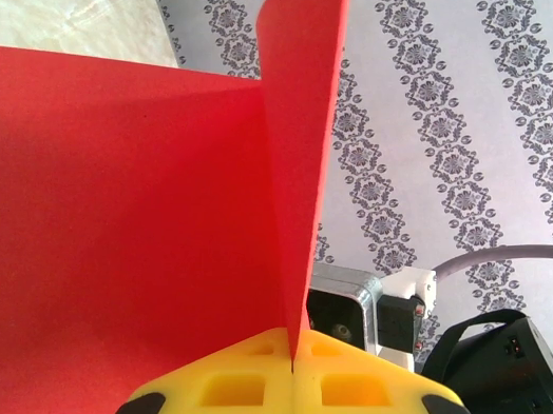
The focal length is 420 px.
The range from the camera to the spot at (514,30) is 574 mm.
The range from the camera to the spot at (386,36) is 628 mm.
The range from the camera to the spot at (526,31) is 570 mm.
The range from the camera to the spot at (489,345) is 210 mm.
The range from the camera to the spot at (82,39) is 448 mm.
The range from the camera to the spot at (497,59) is 586 mm.
